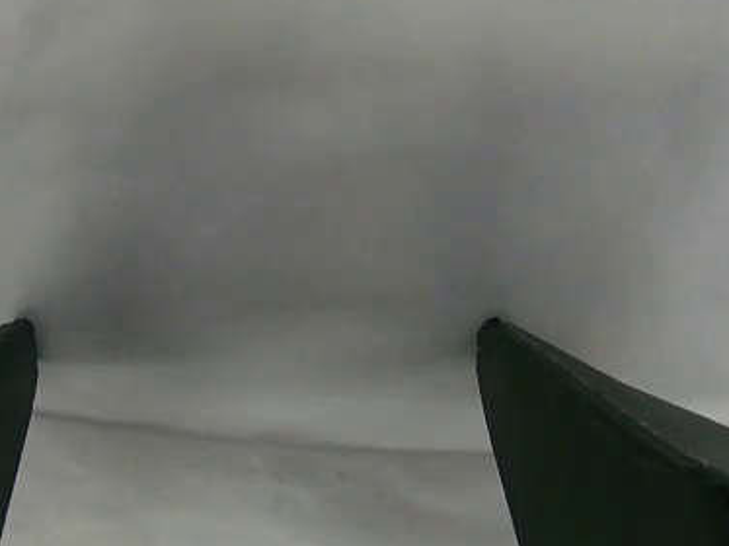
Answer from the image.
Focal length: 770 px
<question>Could you estimate how far the white cloth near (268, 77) is from the fingertips of the gripper?</question>
<answer>about 5.2 centimetres</answer>
